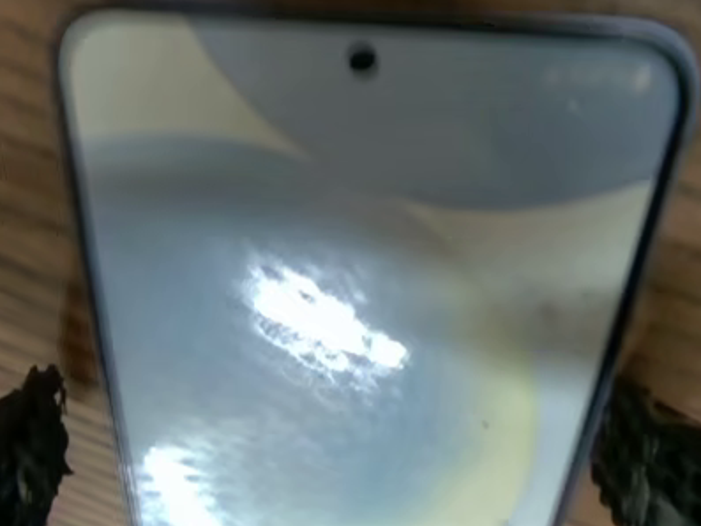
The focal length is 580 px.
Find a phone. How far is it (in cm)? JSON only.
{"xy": [368, 180], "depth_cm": 7.2}
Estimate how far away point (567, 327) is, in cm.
7.8
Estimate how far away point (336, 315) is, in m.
0.081
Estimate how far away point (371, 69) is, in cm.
6.6
